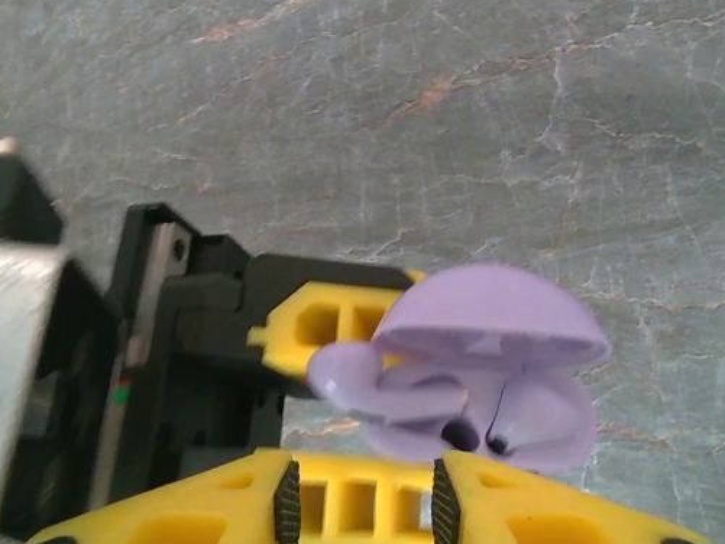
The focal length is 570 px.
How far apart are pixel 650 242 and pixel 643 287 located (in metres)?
0.019

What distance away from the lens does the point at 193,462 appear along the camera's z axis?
0.122 meters

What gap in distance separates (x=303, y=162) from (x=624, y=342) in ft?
0.632

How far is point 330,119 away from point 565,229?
14.4 cm

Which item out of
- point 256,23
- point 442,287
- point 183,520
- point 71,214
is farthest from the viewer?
point 71,214

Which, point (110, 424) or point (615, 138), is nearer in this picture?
point (110, 424)

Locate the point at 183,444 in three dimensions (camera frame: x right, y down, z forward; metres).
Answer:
(-0.041, 0.040, 0.130)

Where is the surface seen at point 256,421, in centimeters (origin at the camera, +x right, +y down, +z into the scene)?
(-3.0, 4.2, 15.9)

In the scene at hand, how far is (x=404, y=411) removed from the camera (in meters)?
0.115

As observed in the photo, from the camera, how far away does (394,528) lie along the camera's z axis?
0.377 feet

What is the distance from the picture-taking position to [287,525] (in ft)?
0.276

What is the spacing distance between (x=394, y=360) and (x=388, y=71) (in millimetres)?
224

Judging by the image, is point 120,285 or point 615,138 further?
point 615,138

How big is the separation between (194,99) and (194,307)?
281 mm

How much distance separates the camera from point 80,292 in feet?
0.274

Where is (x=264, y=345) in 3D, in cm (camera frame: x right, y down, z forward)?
(-2.2, 1.6, 12.7)

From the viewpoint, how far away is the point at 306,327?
0.429ft

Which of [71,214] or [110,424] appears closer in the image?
[110,424]

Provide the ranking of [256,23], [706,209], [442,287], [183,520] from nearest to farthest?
[183,520], [442,287], [706,209], [256,23]

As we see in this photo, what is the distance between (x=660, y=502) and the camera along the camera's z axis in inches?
8.88

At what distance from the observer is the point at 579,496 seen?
0.240 feet

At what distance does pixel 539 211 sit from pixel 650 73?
2.95 inches

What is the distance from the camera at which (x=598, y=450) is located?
9.37 inches
